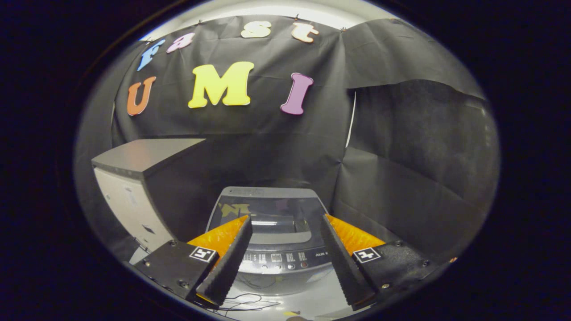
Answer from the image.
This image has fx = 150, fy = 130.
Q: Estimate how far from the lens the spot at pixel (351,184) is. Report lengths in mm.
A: about 650 millimetres
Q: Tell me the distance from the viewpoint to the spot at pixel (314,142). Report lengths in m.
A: about 0.639 metres
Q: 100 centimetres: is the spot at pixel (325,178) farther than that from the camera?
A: nope
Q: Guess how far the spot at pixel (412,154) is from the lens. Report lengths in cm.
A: about 41.5 centimetres
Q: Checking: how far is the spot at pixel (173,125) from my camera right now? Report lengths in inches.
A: about 17.3 inches
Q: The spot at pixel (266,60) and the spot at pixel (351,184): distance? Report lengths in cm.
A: about 72.3 centimetres
